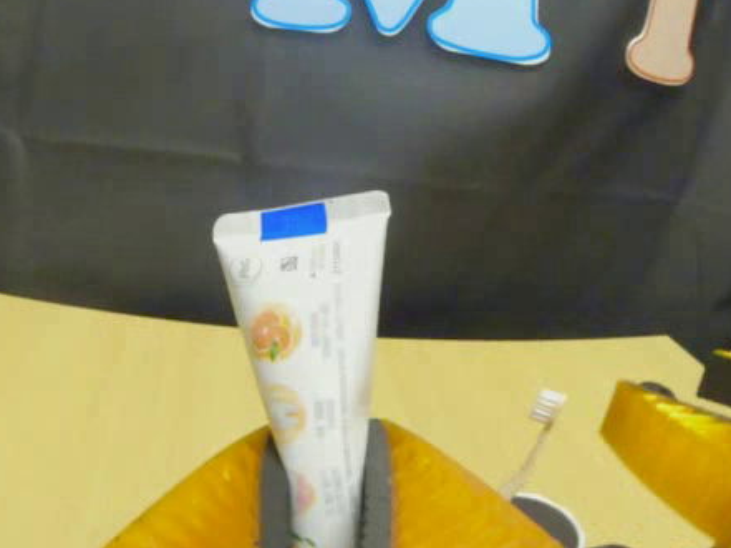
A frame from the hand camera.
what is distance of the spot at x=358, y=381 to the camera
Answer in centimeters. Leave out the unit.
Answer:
10.9
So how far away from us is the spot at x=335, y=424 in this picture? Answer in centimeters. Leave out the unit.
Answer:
10.9
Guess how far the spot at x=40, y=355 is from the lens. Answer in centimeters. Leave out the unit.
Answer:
47.8
